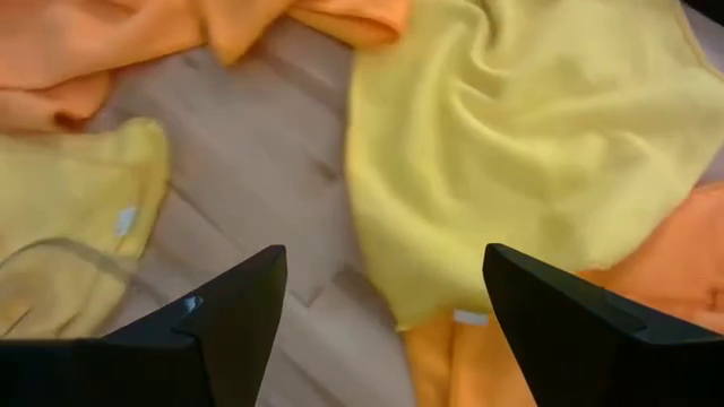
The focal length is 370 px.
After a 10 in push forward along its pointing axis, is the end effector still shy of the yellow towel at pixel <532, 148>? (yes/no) no
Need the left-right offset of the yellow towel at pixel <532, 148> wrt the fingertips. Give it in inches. right: 4.5
